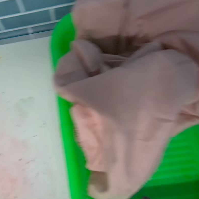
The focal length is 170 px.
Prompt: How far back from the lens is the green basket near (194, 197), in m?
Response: Estimated at 0.346 meters.

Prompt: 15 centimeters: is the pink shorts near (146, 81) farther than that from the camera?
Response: yes

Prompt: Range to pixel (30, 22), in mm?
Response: Roughly 383 millimeters from the viewpoint.

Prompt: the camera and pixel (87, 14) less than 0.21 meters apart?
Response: no

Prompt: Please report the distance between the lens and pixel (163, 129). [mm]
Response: Looks like 231 millimeters.

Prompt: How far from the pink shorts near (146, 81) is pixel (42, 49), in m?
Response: Roughly 0.268 meters in a straight line.

